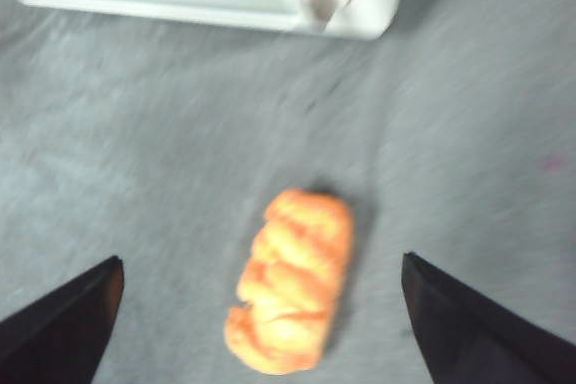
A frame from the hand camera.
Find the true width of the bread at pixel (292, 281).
5.9 centimetres
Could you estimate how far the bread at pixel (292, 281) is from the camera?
25.1 centimetres
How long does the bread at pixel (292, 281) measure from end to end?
10.6 centimetres
